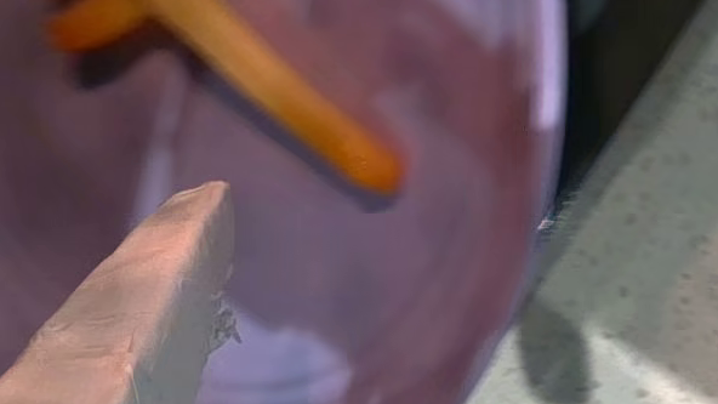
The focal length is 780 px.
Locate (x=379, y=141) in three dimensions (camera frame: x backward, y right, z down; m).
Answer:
(-0.154, 0.004, -0.012)

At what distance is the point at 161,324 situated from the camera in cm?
10.3

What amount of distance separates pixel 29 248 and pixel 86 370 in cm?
12.5

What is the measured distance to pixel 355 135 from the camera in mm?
153

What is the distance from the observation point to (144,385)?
9.5 cm

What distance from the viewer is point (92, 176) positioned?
0.660ft

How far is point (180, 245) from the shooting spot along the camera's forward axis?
0.383ft

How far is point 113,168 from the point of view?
0.648 feet

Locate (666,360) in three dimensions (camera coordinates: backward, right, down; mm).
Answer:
(-188, 77, 40)

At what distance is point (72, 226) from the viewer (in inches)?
8.09

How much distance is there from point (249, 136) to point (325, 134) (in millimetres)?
28

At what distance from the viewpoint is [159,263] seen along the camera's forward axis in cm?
11.3

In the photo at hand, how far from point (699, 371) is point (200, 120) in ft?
0.437

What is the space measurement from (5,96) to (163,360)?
0.130 m
